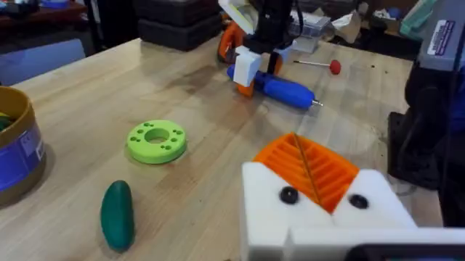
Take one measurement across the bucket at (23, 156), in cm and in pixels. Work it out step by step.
Real size ≈ 12.7 cm
Opposite edges: (22, 93), (22, 194)
Size in pixels = 194 - 93 = 101 px
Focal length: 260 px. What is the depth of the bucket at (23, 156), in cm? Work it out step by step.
Distance = focal length × real size / size in pixels = 260 × 12.7 / 101 = 32.7 cm
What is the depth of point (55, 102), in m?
0.494
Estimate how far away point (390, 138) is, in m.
0.473
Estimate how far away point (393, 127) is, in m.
0.495
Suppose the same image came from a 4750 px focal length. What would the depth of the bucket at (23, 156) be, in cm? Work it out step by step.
Distance = focal length × real size / size in pixels = 4750 × 12.7 / 101 = 597.3 cm
